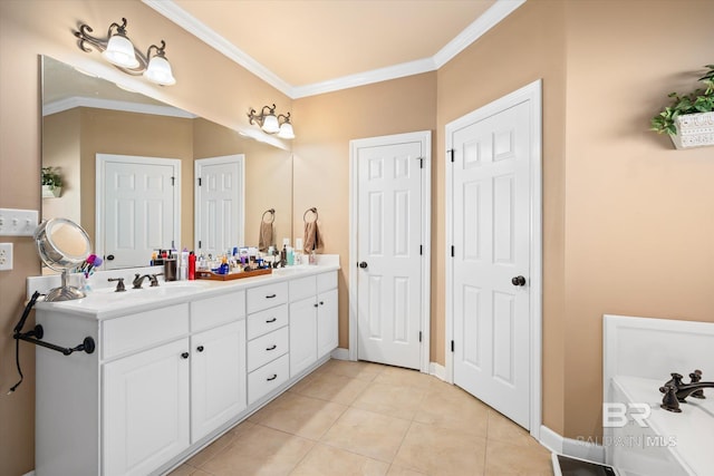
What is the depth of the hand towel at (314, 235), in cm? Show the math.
Edge pixels: (310, 221), (314, 252)
Physical size ~ 30.9 cm
Size in the image = sqrt((314 - 310)**2 + (252 - 221)**2) = 31 px
Focal length ~ 320 px
Distance from the camera = focal length * physical size / size in the image = 320 * 30.9 / 31 = 319.0 cm
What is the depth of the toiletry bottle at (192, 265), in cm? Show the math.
Edge pixels: (192, 251), (191, 280)
Physical size ~ 20.3 cm
Size in the image = sqrt((192 - 191)**2 + (280 - 251)**2) = 29 px
Distance from the camera = focal length * physical size / size in the image = 320 * 20.3 / 29 = 224.0 cm
